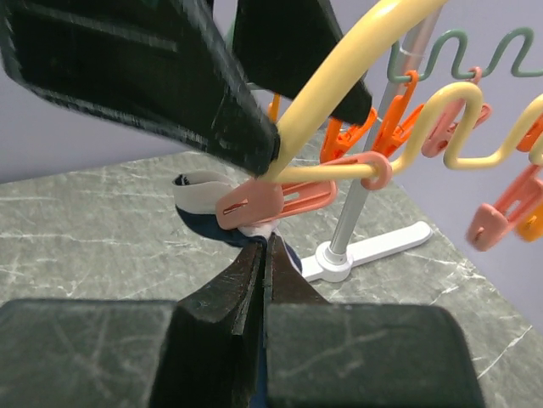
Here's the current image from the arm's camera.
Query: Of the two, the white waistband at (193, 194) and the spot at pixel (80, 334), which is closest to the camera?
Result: the spot at pixel (80, 334)
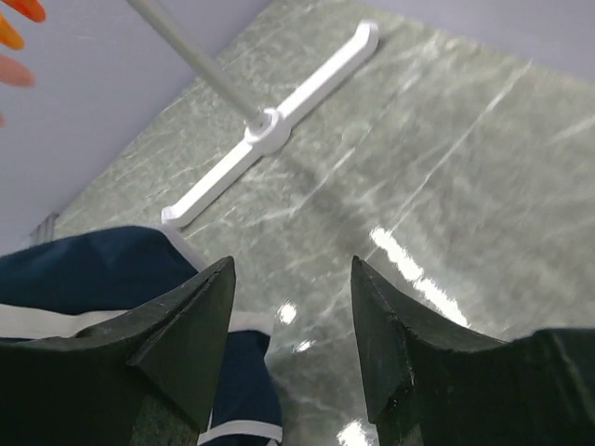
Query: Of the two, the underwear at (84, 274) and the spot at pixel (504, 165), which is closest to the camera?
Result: the underwear at (84, 274)
